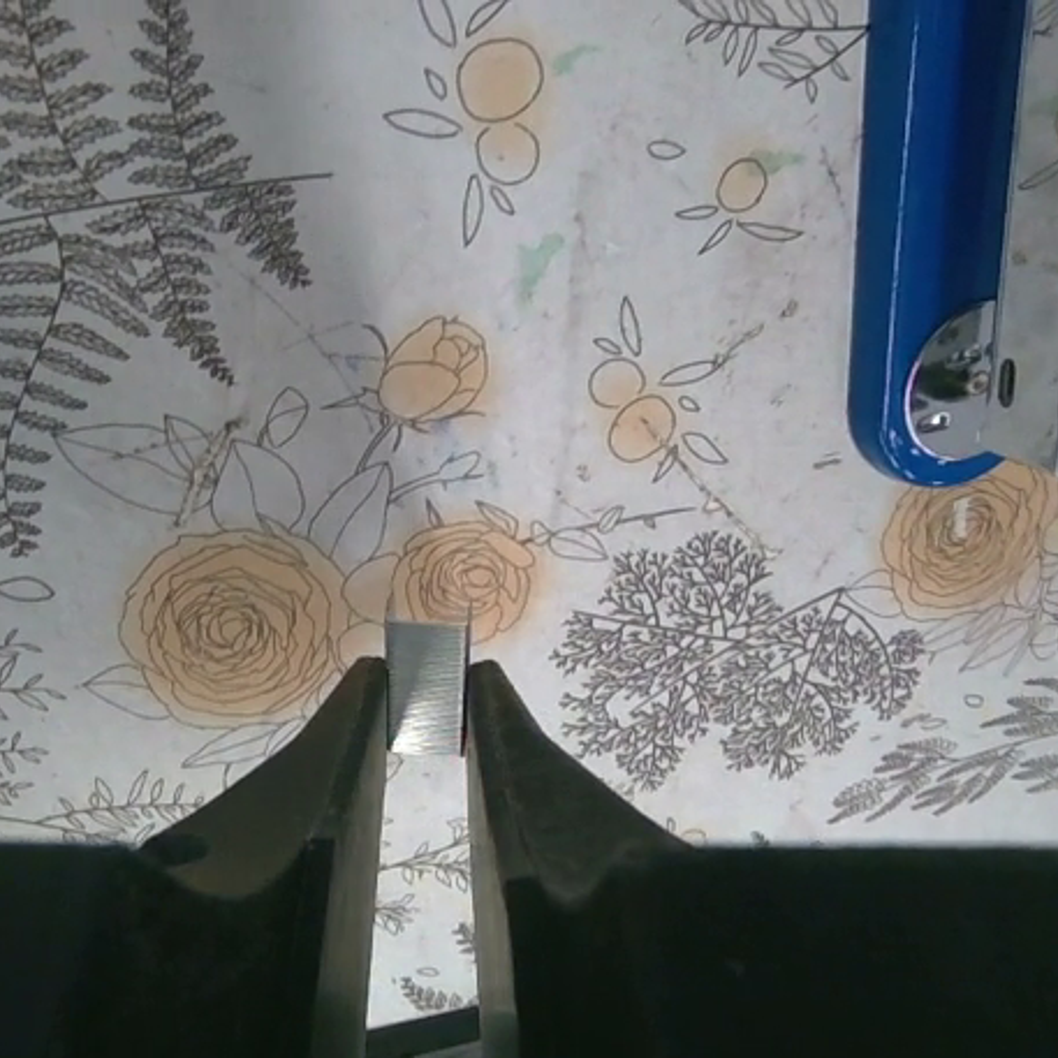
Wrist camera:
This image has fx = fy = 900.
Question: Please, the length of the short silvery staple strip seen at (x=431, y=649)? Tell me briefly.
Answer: Maybe 0.9 in.

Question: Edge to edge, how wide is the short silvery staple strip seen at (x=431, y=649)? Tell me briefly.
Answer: Approximately 0.5 in.

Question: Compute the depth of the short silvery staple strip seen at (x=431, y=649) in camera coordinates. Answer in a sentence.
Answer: It's 5.5 in away.

